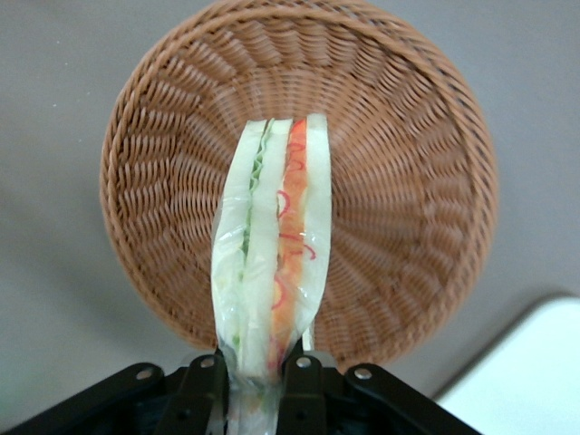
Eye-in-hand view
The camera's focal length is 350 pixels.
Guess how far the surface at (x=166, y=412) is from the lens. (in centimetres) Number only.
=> 8.7
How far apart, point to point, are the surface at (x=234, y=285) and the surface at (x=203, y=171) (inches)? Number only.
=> 6.7
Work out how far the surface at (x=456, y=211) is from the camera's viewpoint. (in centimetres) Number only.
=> 25.3
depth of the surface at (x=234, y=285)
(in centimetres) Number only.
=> 15.2
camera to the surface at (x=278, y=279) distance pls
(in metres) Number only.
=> 0.150
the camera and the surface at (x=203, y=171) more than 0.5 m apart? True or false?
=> false
